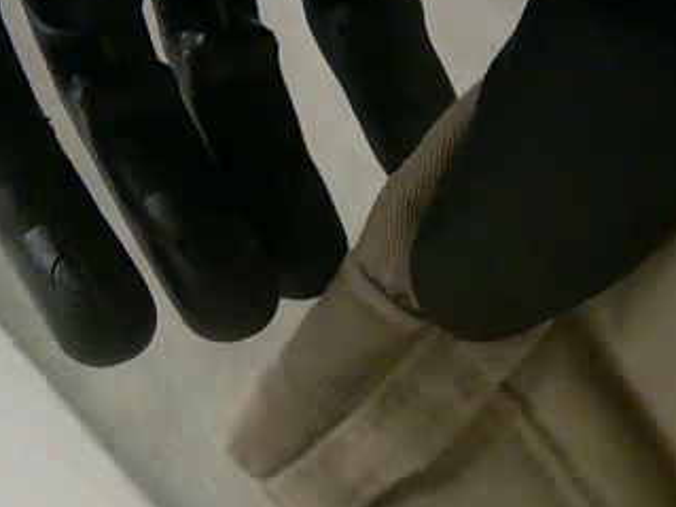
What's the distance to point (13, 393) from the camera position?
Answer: Close to 77.0 cm.
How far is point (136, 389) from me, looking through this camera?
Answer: It's 80.8 cm away.
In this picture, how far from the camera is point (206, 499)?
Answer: It's about 74.2 cm away.
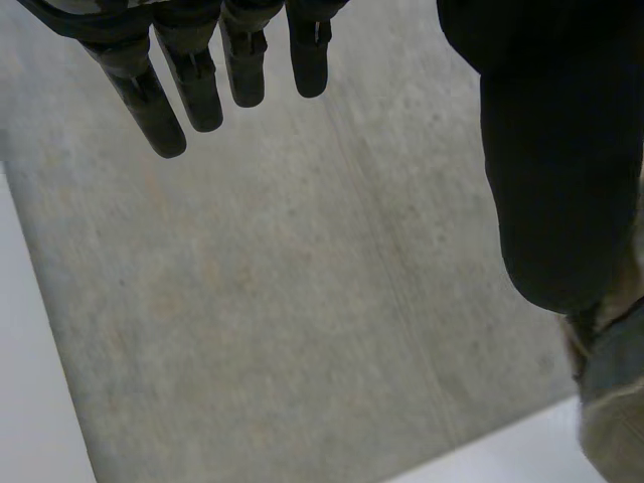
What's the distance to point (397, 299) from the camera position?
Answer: Close to 71.1 cm.
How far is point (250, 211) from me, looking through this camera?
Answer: It's 70.2 cm away.
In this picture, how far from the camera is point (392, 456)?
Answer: It's about 67.7 cm away.
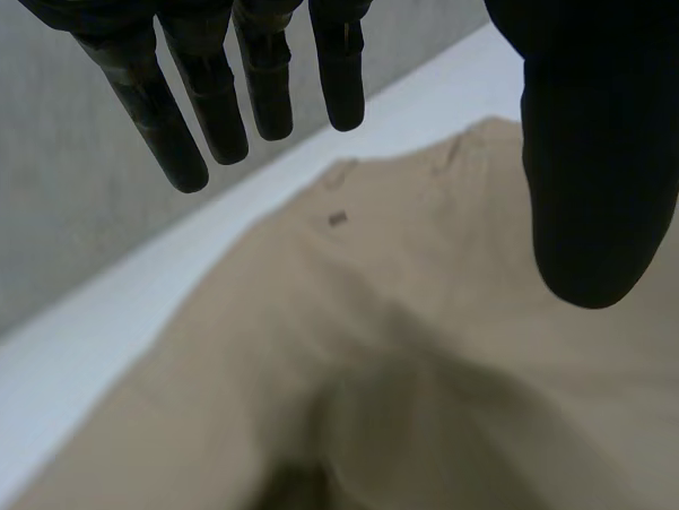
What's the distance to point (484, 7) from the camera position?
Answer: Close to 87.7 cm.
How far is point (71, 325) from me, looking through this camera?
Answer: It's 60.1 cm away.
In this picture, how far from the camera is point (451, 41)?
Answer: It's about 86.5 cm away.
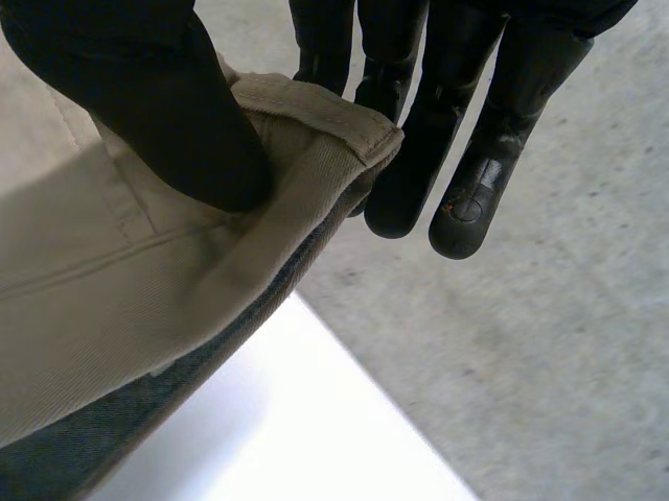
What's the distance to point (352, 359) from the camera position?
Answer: Close to 56.1 cm.
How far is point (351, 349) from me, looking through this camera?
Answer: It's 58.0 cm away.
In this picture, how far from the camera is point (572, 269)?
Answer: It's about 50.7 cm away.
